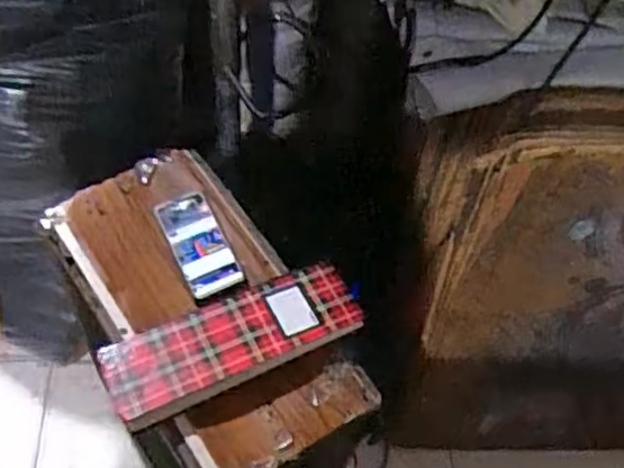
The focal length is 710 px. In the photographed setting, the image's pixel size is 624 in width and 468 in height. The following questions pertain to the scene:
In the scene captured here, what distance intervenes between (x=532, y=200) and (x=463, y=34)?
22.3cm

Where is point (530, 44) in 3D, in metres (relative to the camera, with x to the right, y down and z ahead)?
(0.268, -0.232, 0.877)

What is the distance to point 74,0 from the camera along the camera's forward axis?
1158 mm

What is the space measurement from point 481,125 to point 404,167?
0.495m

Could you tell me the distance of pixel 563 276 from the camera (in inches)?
39.95

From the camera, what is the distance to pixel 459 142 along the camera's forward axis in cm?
110.3

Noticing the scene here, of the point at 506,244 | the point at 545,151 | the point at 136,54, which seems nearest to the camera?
the point at 545,151

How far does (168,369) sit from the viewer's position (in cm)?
84.5

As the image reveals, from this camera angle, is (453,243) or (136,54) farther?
(136,54)

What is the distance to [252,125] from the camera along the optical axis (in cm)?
179.8

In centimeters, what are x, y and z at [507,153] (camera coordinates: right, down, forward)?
(23.7, -9.7, 86.0)

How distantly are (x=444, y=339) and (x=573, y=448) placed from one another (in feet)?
1.695

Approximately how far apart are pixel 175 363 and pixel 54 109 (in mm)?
579

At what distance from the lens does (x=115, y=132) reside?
4.254 ft

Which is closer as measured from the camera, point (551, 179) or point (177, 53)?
point (551, 179)

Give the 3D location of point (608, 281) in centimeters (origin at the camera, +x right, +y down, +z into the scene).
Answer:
(43.1, 7.0, 102.4)

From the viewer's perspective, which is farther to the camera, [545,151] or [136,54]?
[136,54]

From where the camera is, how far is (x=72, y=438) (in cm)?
144.5

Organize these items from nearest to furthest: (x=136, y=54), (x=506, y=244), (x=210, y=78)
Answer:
(x=506, y=244)
(x=136, y=54)
(x=210, y=78)

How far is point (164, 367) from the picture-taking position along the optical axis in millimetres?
846

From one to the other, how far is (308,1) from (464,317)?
786 millimetres

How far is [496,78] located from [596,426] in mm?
834

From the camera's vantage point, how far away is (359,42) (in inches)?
61.18
